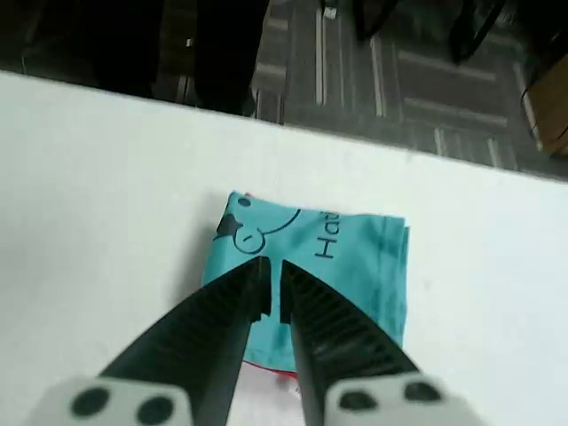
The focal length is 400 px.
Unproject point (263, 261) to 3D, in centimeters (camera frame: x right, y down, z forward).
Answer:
(-1.0, 1.6, 13.4)

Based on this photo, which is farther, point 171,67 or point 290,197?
point 171,67

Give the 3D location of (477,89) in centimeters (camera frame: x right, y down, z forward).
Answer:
(77.9, -52.3, 169.4)

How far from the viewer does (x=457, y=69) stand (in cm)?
171.3

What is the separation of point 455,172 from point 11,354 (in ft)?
1.484

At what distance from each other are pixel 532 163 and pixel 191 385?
1.800 m

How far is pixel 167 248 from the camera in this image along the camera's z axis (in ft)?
1.136

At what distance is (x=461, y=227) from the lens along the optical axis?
431mm

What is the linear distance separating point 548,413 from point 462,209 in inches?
8.27

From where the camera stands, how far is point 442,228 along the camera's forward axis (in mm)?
425

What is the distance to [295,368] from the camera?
0.296 meters

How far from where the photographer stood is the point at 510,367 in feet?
1.243

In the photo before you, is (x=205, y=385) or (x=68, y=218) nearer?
(x=205, y=385)

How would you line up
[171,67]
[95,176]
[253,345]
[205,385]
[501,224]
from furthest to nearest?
[171,67] → [501,224] → [95,176] → [253,345] → [205,385]

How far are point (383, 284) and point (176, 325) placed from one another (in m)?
0.249

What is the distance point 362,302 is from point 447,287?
125 mm

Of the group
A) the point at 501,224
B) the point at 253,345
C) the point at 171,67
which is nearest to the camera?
the point at 253,345

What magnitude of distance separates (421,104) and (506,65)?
1.912 feet

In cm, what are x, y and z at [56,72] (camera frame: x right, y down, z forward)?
(-71.7, -42.7, 121.6)

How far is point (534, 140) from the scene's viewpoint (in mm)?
1644

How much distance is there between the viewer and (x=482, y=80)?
5.670ft

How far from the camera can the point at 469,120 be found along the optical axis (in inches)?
62.74

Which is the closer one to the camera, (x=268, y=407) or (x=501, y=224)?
(x=268, y=407)
